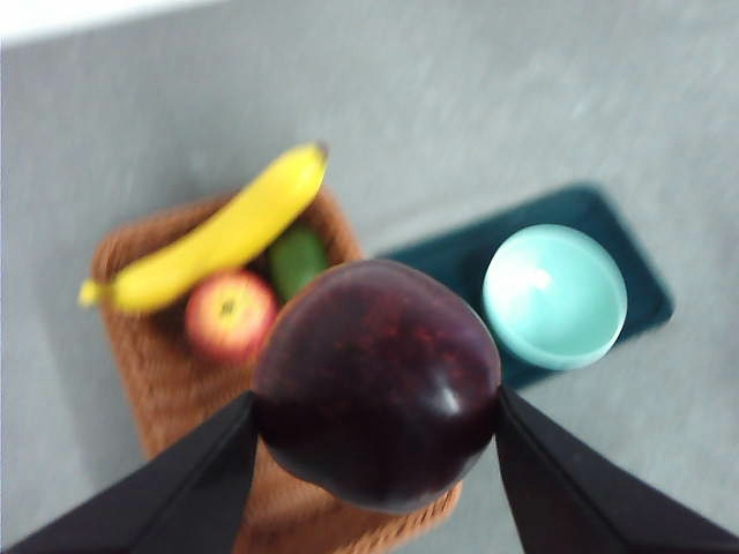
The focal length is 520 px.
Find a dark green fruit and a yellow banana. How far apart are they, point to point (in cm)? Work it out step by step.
Dark green fruit: pixel (297, 259), depth ≈ 41.4 cm
Yellow banana: pixel (218, 234), depth ≈ 40.5 cm
Difference in the image plane ≈ 6.2 cm
Depth difference = 41.4 − 40.5 = 0.9 cm
Distance = √(difference in the image plane² + depth difference²) = √(6.2² + 0.9²) = 6.3 cm
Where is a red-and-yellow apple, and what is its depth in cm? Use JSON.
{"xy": [230, 316], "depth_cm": 38.1}
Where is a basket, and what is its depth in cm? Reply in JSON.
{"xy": [144, 381], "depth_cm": 38.3}
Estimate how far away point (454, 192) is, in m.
0.537
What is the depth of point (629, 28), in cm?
65.4
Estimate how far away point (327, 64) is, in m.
0.576
